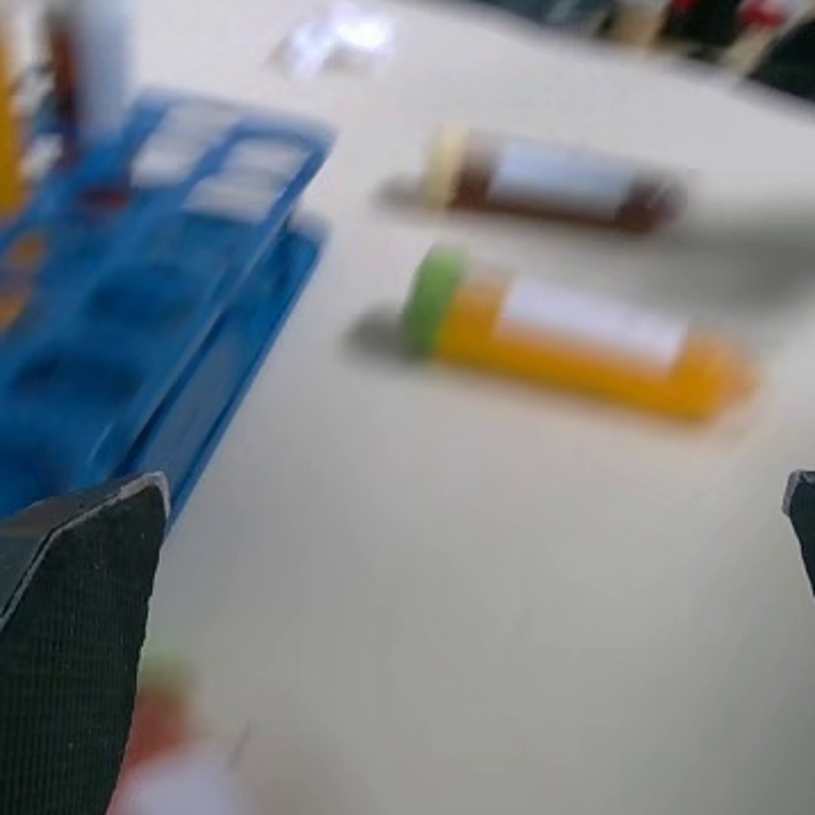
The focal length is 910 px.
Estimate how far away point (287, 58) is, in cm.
52.3
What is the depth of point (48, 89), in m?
0.296
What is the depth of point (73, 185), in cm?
27.0
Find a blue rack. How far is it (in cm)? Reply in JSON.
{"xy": [73, 344], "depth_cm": 20.8}
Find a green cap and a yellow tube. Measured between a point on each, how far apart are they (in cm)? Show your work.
Green cap: pixel (445, 269), depth ≈ 28.3 cm
Yellow tube: pixel (540, 333), depth ≈ 27.8 cm
Difference across the image ≈ 3.6 cm
Depth difference = 28.3 - 27.8 = 0.5 cm
Distance = sqrt(difference across the image^2 + depth difference^2) = sqrt(3.6^2 + 0.5^2) = 3.6 cm
